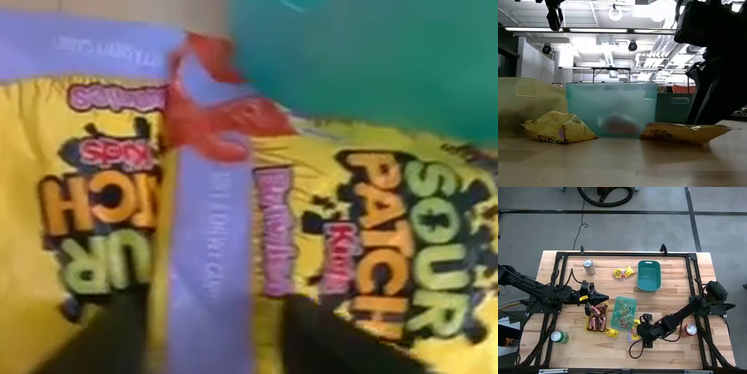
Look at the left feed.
measured depth of the small teal tray at <495, 41> (inches) = 4.0
the point at <175, 96> z distance from camera (inches) = 4.5
real distance the small teal tray at <495, 41> to the point at <175, 96> (inches) = 2.1
distance from the point at <8, 256> to the point at <277, 104> (inches) = 2.4
depth of the point at <14, 113> (inches) = 4.2
